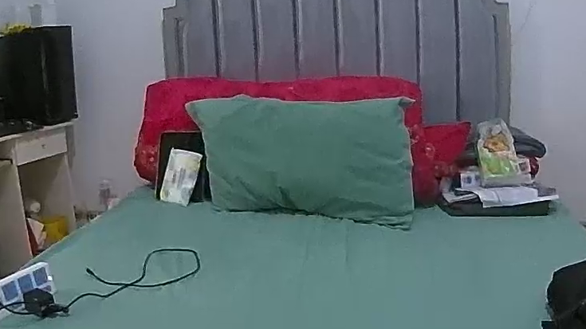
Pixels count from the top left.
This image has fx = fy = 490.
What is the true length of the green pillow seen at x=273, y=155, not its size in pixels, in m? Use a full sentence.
The physical length of the green pillow seen at x=273, y=155 comes to roughly 0.61 m.
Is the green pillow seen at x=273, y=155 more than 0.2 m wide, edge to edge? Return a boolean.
True
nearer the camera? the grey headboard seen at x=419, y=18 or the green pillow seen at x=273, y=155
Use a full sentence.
Comparing the grey headboard seen at x=419, y=18 and the green pillow seen at x=273, y=155, the smaller distance from the camera belongs to the green pillow.
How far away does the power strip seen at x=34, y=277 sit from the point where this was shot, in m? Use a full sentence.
The scene depth at the power strip seen at x=34, y=277 is 0.95 m.
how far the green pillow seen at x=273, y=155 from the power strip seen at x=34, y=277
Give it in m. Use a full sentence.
The distance of the green pillow seen at x=273, y=155 from the power strip seen at x=34, y=277 is about 0.75 m.
